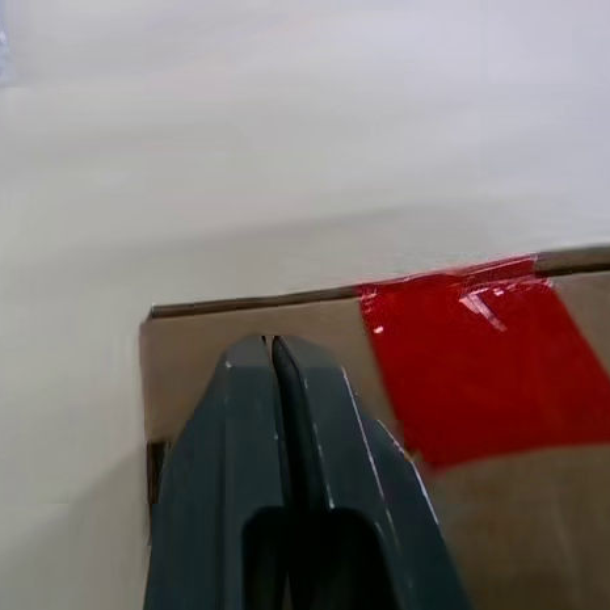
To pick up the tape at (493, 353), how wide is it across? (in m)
0.042 meters

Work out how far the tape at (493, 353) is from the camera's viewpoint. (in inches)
4.0 inches

